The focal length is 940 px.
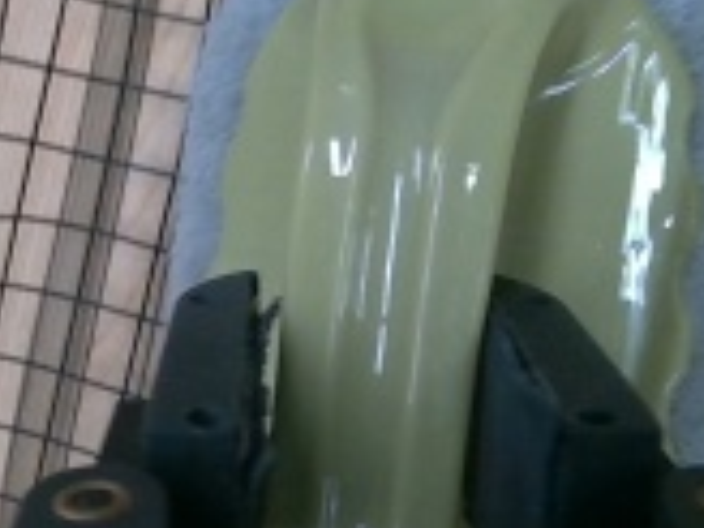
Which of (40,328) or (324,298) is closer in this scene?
(324,298)

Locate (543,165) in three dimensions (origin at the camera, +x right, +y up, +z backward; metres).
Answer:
(0.019, 0.010, -0.098)

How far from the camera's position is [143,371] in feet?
0.538

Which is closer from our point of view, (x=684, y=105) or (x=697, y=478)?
(x=697, y=478)

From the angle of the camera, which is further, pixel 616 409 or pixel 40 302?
pixel 40 302

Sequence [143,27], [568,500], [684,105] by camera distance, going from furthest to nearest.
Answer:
[143,27] → [684,105] → [568,500]

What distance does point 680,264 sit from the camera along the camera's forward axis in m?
0.099

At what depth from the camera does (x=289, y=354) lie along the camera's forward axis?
92mm

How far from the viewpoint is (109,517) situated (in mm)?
68

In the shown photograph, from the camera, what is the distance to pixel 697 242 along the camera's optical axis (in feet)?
0.335

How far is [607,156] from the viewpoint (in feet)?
0.323

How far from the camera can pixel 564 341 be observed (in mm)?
88

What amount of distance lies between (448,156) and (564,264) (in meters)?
0.019

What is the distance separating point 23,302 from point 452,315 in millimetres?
108

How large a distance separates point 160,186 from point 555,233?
8.4 centimetres

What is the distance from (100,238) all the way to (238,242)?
69mm

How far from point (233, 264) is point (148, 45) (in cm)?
7.2

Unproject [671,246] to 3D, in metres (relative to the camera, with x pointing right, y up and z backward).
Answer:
(0.032, 0.002, -0.099)

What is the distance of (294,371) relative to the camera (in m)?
0.091

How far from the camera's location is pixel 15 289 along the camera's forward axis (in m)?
0.171

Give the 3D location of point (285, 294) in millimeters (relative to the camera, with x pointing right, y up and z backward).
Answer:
(-7, -3, -92)

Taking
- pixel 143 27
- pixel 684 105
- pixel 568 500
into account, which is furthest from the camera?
pixel 143 27

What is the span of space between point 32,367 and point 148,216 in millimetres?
37
